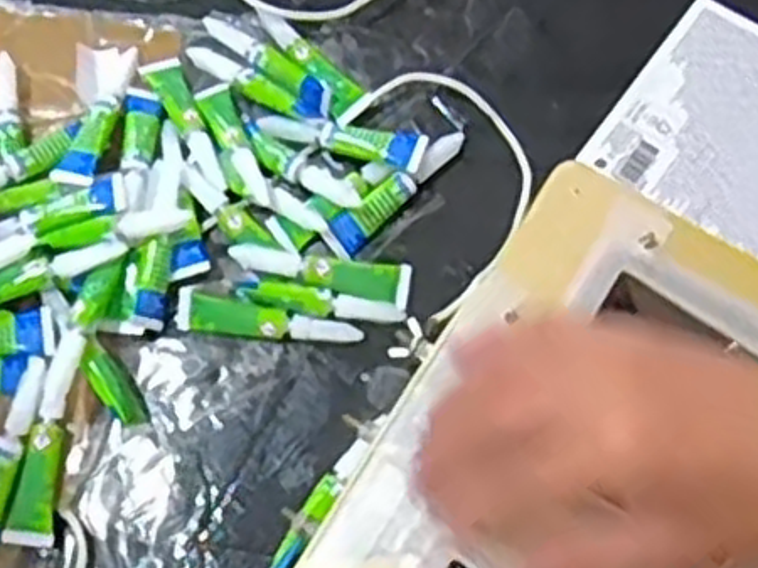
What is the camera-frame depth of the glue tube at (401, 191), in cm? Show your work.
Edge pixels: (337, 246), (454, 131)
Actual size across the line of sight ~ 7.6 cm
Size in pixels = sqrt((454 - 337)**2 + (246 - 131)**2) = 164 px
Focal length ~ 1060 px
Distance from the camera = focal length * actual size / size in pixels = 1060 * 7.6 / 164 = 49.1 cm
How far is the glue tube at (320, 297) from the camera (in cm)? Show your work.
Edge pixels: (236, 285), (402, 320)
Actual size across the line of sight ~ 7.6 cm
Size in pixels = sqrt((402 - 236)**2 + (320 - 285)**2) = 170 px
Distance from the camera = focal length * actual size / size in pixels = 1060 * 7.6 / 170 = 47.4 cm
